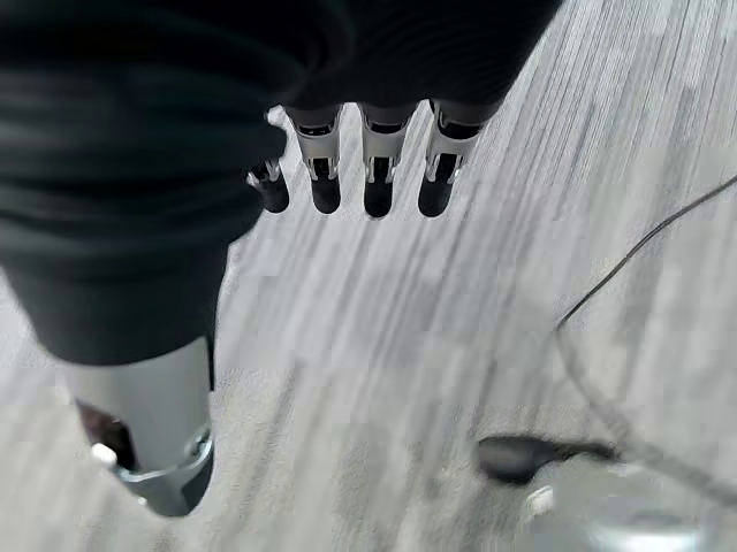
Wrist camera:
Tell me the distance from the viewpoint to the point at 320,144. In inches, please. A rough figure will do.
6

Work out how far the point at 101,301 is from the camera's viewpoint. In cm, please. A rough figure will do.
6

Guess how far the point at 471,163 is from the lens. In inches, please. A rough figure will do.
26

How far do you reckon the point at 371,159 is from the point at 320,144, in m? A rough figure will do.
0.03

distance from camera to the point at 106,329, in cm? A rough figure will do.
6

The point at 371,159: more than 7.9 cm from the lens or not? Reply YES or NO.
YES

